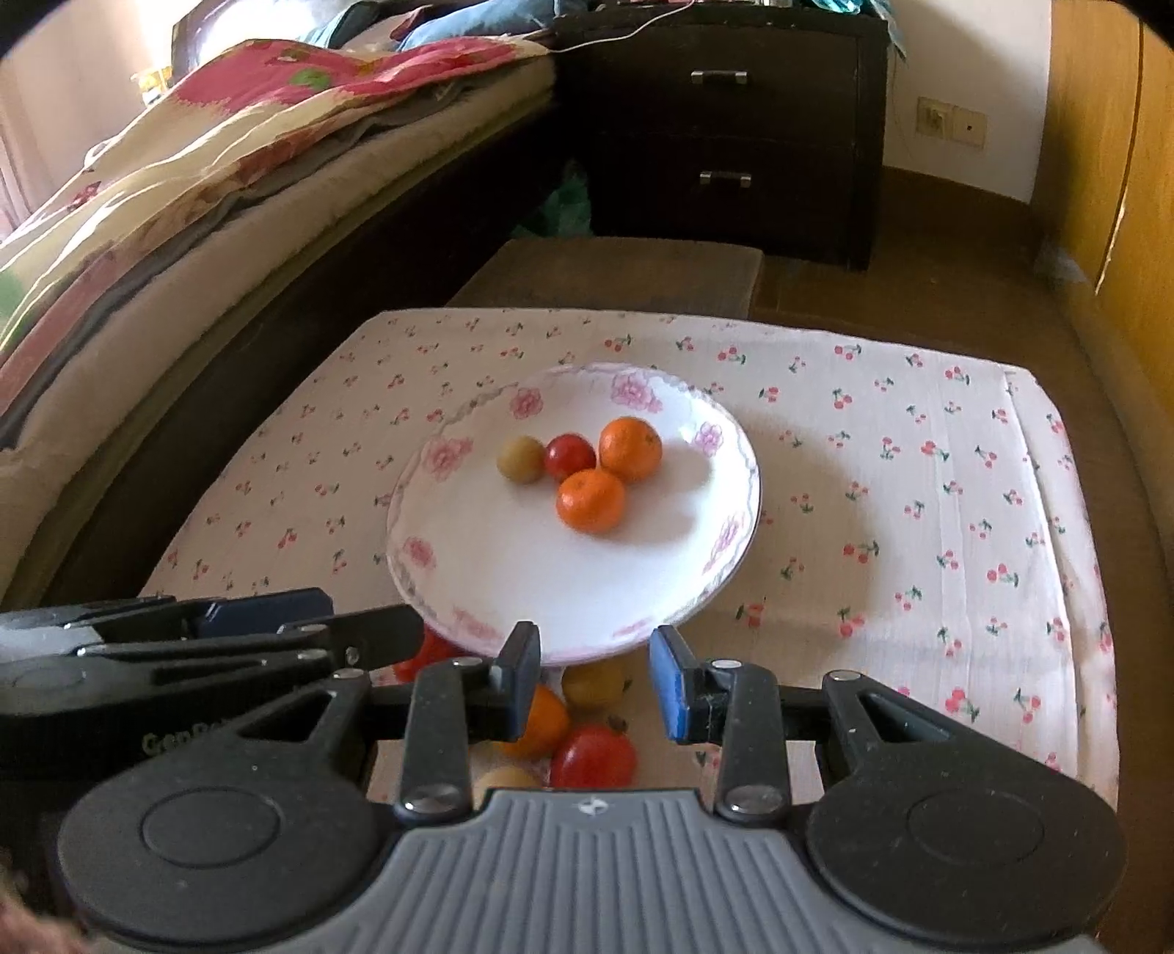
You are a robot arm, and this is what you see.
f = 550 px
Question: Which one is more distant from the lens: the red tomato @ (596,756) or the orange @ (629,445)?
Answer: orange

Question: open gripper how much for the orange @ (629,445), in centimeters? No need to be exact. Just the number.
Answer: 3

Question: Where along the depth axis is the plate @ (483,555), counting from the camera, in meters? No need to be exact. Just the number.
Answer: 0.28

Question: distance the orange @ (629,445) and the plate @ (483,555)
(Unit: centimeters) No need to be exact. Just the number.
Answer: 9

